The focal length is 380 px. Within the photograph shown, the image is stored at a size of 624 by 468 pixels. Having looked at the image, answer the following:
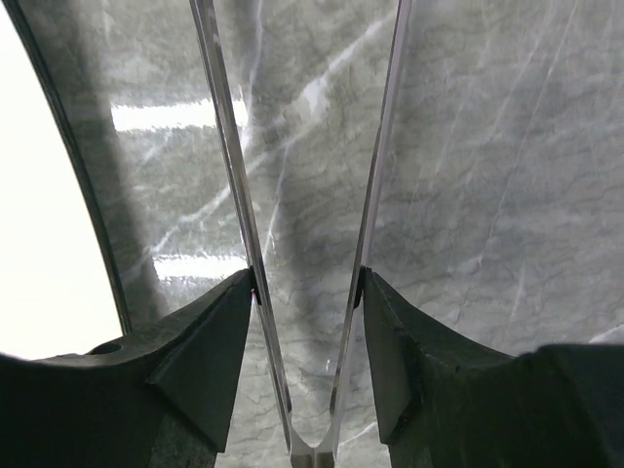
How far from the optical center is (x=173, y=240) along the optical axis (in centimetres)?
18.2

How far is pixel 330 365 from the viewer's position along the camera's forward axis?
19.7 centimetres

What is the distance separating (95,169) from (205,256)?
0.064 meters

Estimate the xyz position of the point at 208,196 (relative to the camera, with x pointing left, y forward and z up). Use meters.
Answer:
(0.051, 0.175, 0.016)

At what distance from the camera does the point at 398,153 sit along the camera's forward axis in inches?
6.57

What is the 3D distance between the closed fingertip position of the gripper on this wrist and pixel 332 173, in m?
0.051

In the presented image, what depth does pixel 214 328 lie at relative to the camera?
100mm

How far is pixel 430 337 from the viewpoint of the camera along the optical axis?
83mm

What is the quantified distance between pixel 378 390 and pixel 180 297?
0.390 feet

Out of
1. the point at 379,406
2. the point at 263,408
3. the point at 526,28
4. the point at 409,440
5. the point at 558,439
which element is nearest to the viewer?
the point at 558,439

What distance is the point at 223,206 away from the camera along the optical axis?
0.578 ft

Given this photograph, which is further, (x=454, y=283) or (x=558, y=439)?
(x=454, y=283)

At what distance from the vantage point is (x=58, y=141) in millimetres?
154

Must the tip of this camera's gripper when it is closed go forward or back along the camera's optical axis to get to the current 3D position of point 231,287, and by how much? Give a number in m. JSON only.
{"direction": "back", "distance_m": 0.026}

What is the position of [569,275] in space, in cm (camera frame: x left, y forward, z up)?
(-11.8, 17.9, -2.0)

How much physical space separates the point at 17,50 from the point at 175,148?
6.4 centimetres

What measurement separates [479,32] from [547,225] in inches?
3.50

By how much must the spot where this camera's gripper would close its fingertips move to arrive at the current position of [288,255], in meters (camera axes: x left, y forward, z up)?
(0.009, 0.032, 0.007)

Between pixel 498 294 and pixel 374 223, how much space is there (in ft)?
0.229

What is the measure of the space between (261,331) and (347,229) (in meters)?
0.068

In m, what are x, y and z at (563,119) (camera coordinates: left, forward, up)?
(-0.103, 0.160, 0.047)

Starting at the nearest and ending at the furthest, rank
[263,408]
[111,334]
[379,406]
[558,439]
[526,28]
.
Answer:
[558,439] < [379,406] < [526,28] < [111,334] < [263,408]

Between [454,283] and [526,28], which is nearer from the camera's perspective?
[526,28]

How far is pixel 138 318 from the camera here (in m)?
0.194

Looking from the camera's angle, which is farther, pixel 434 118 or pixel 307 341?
pixel 307 341

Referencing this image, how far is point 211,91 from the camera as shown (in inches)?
6.40

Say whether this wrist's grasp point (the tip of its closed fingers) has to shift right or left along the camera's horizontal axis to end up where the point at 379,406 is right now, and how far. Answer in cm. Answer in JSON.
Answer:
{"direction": "right", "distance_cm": 2.2}
